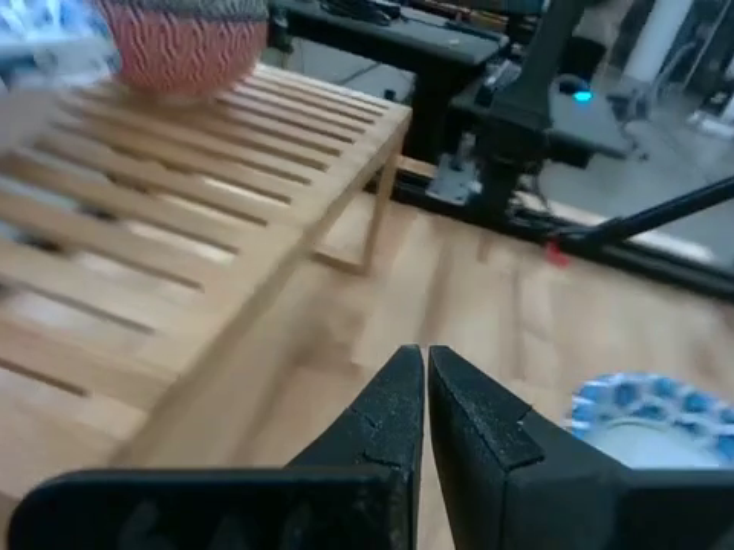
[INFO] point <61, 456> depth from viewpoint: 0.110 metres
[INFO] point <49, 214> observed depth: 0.183 metres
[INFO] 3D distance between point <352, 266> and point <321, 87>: 0.172 metres
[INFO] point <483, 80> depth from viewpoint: 1.023 metres
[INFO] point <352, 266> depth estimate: 0.499 metres
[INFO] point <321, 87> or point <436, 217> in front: point <321, 87>
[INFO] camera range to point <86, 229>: 0.180 metres
